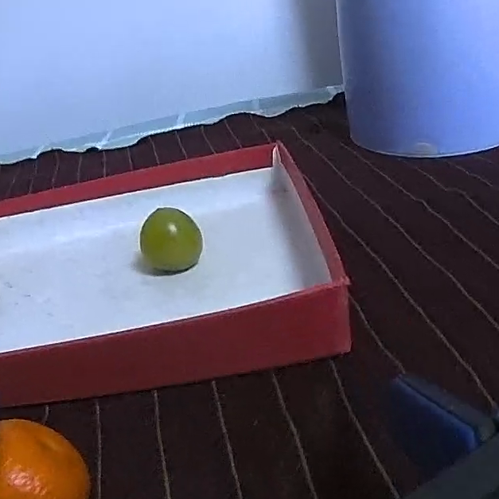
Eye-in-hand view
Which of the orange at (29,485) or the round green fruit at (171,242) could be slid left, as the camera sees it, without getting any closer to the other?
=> The orange.
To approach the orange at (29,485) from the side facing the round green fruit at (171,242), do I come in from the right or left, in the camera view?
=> Right.
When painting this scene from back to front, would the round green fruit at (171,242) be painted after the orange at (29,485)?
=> No.
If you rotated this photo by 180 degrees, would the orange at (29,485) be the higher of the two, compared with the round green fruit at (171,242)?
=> Yes.
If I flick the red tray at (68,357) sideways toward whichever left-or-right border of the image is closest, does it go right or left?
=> Left.
